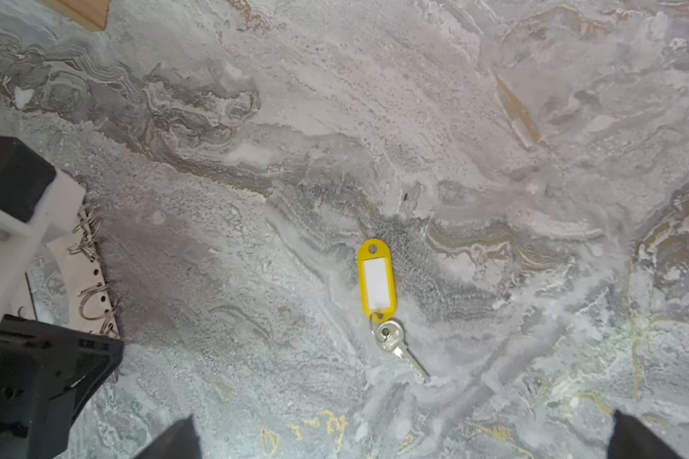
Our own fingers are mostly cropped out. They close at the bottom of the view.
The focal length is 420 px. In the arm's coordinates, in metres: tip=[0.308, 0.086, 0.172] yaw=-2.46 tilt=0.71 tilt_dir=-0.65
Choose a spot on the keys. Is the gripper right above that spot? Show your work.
Keys: pixel (376, 285)
Where the gripper would land: (450, 354)
Error right in the picture: about -0.045 m
Error up in the picture: about 0.038 m
Picture right, in the arm's axes = (cos(yaw), sin(yaw)) = (cos(-2.46), sin(-2.46)) = (-0.777, -0.630)
Picture up, in the arm's axes = (-sin(yaw), cos(yaw)) = (0.630, -0.777)
Move = error right * picture right + error up * picture up = -0.045 * (-0.777, -0.630) + 0.038 * (0.630, -0.777) = (0.059, -0.001) m
Target = tip + move = (0.308, 0.086) + (0.059, -0.001) = (0.367, 0.085) m
Distance to move = sqrt(0.059^2 + (-0.001)^2) = 0.059 m
Lined up (within 0.02 m)? 0.059 >= 0.02, so no
